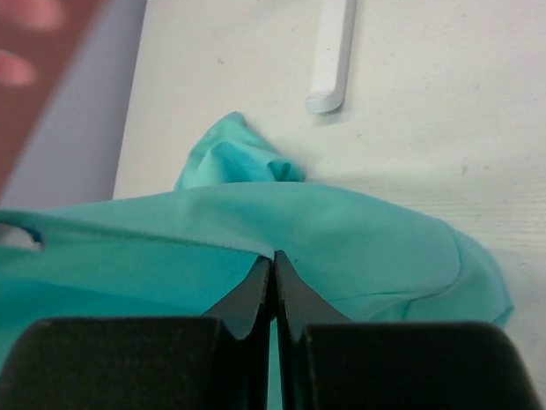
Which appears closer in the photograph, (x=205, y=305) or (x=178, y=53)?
(x=205, y=305)

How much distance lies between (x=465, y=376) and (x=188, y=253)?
4.96 inches

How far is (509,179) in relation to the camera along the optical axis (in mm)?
240

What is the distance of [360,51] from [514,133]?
170 mm

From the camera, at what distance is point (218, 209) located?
0.160 m

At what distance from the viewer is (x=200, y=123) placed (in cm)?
52.7

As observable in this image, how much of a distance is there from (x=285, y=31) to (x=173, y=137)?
0.834ft

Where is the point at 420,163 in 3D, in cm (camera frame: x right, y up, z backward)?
(12.3, 3.4, -28.6)

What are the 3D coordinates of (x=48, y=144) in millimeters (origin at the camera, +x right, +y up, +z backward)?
(-424, 115, -656)

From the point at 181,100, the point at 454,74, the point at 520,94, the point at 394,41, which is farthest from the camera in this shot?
the point at 181,100

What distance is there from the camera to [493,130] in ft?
0.830

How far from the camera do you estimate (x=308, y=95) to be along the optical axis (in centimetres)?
35.4

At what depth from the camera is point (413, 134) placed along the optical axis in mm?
295

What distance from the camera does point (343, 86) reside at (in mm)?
347

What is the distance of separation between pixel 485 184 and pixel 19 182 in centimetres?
71.7

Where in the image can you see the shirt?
[358, 234]

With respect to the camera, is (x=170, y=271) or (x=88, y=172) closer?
(x=170, y=271)

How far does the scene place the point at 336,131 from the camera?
35.1 centimetres
